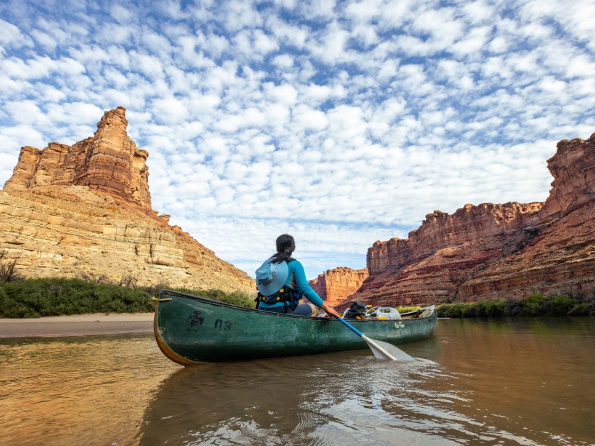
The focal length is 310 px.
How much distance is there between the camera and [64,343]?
26.6 feet

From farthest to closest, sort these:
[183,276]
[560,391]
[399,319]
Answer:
[183,276] > [399,319] > [560,391]

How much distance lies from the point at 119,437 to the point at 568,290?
35.0m

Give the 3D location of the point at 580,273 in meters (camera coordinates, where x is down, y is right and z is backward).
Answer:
(4.49, 24.95, -27.84)

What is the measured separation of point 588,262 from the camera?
27555 millimetres

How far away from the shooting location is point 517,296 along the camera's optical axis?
32.5 meters

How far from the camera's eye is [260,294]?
18.0ft

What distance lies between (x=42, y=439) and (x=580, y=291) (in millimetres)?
33866

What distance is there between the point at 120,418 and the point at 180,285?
111 ft

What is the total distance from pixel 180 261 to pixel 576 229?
155 ft

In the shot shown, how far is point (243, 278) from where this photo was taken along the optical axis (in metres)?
54.2

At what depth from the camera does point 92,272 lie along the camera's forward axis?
1064 inches

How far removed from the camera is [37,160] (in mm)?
63245

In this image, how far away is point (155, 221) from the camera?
45.4 meters

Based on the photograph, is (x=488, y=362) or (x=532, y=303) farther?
(x=532, y=303)

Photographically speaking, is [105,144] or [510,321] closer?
[510,321]

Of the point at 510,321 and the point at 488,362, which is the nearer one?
the point at 488,362

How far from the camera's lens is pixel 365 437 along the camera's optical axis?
5.87 ft

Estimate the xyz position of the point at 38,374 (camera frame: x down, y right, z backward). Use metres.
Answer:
(1.90, -3.25, -3.80)

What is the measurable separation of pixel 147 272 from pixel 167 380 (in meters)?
31.8

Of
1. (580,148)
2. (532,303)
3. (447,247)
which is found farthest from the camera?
(447,247)

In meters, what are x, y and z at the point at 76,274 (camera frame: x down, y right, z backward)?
(4.37, -18.72, -25.72)

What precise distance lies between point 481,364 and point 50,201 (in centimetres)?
3913
